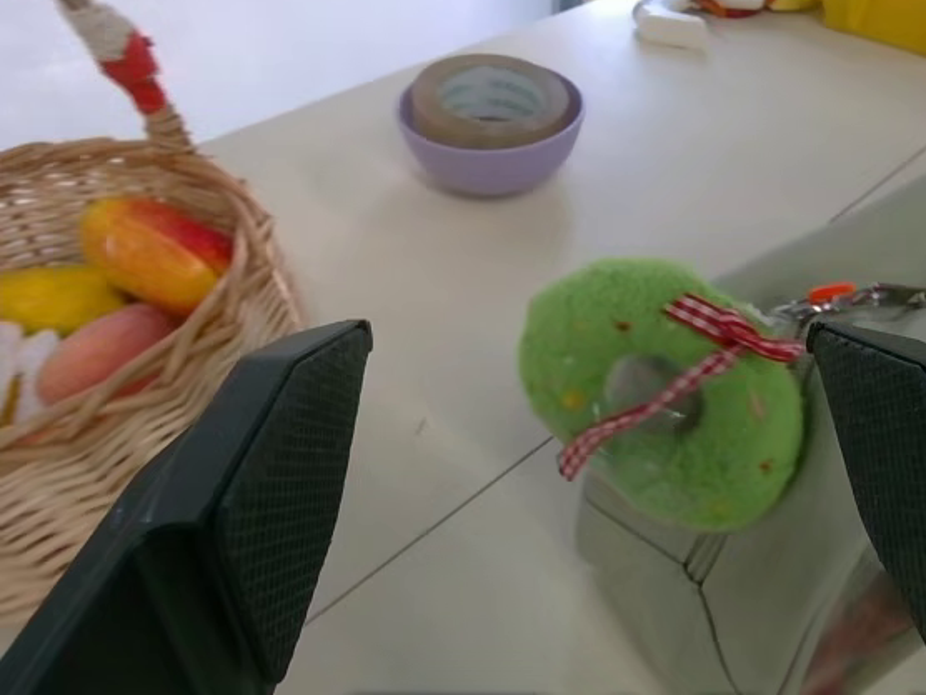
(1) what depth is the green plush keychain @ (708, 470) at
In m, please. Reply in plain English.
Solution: The distance from the camera to the green plush keychain @ (708, 470) is 0.150 m.
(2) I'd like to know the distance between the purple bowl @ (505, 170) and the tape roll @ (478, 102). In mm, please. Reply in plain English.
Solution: As the crow flies, the purple bowl @ (505, 170) to the tape roll @ (478, 102) is 80 mm.
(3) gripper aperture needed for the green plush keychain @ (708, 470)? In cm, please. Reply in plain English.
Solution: The green plush keychain @ (708, 470) measures 7.0 cm across.
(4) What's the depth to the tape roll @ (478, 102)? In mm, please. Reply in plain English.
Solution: The depth of the tape roll @ (478, 102) is 482 mm.
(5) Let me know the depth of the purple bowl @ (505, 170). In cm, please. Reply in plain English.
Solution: The depth of the purple bowl @ (505, 170) is 43.3 cm.
